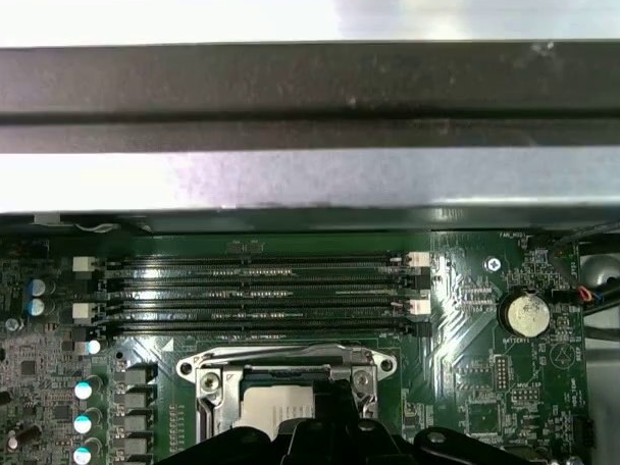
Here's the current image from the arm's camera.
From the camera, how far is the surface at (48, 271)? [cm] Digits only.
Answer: 19.1
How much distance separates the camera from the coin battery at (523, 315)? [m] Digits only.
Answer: 0.186
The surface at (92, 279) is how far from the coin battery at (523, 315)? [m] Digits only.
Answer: 0.196
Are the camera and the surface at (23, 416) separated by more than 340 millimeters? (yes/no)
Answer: no
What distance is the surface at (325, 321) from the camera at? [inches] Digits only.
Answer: 7.4
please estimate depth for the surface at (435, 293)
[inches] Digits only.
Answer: 7.6
